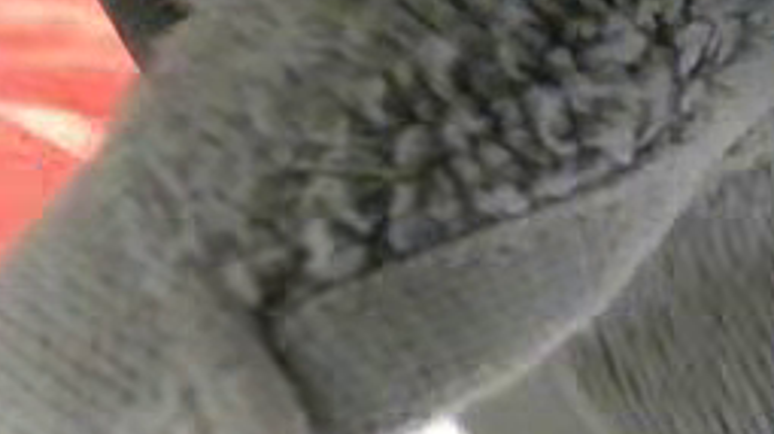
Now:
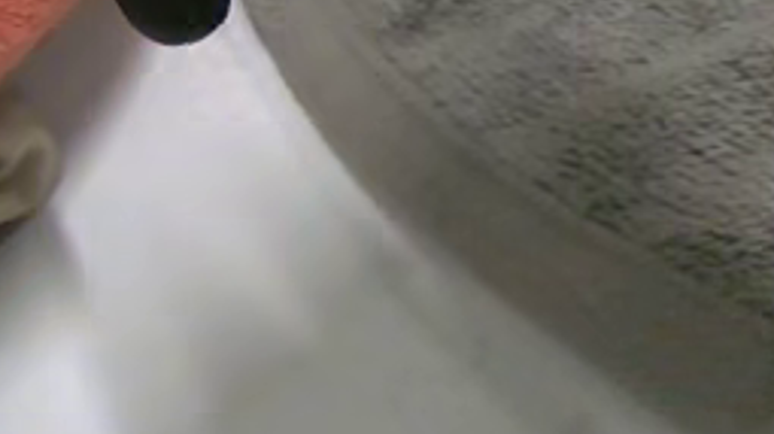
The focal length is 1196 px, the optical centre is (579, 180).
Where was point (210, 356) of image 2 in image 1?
out of view
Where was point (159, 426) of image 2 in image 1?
out of view
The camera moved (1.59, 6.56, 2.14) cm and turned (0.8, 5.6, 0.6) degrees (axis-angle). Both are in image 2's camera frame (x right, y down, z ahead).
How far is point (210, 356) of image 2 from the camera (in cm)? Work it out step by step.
Same point in image 1: out of view, so can't triangulate
Depth ≈ 20.1 cm
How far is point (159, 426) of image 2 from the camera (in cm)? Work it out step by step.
Same point in image 1: out of view, so can't triangulate
Depth ≈ 19.3 cm
